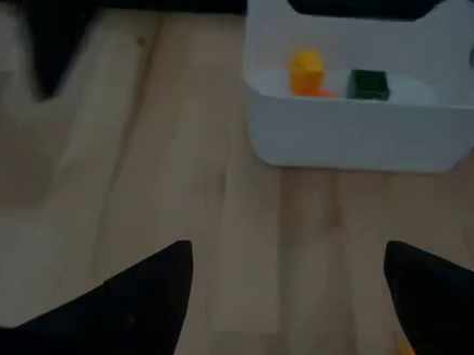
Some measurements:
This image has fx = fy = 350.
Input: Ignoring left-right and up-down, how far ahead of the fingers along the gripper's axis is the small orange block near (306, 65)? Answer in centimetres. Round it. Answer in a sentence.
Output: Measured along the approach axis, the fingertips are short of the small orange block near (306, 65) by 23 centimetres.
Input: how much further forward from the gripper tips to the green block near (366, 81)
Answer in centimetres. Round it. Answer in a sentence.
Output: The remaining forward travel before the fingers are even with the green block near (366, 81) is 23 centimetres.
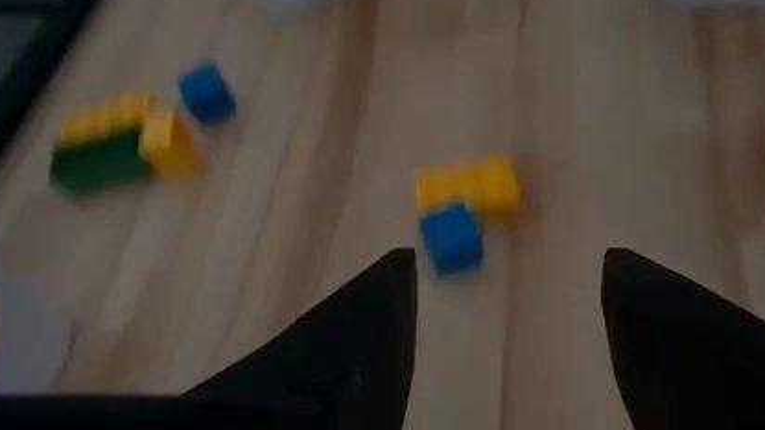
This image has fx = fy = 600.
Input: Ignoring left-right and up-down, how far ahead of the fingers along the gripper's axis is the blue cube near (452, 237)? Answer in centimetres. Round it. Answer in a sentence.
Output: Measured along the approach axis, the fingertips are short of the blue cube near (452, 237) by 22 centimetres.
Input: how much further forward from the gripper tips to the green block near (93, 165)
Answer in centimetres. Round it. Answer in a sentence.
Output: The remaining forward travel before the fingers are even with the green block near (93, 165) is 29 centimetres.
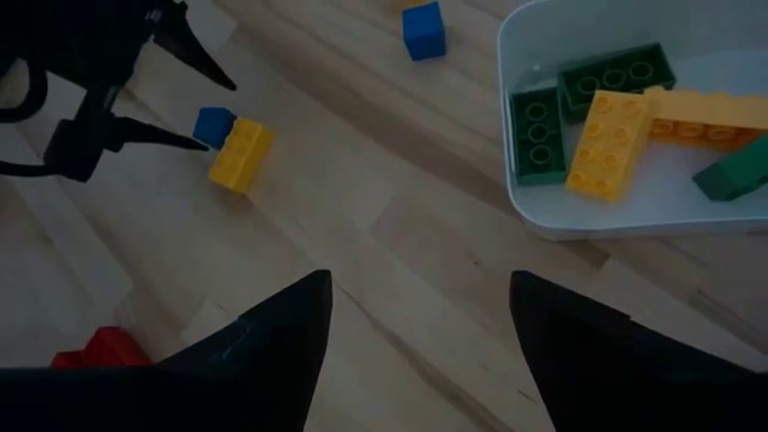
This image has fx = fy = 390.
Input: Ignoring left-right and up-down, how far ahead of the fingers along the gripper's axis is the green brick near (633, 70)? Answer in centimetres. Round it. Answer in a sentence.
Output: Measured along the approach axis, the fingertips are short of the green brick near (633, 70) by 18 centimetres.
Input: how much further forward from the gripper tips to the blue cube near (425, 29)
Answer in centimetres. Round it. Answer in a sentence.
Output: The remaining forward travel before the fingers are even with the blue cube near (425, 29) is 24 centimetres.
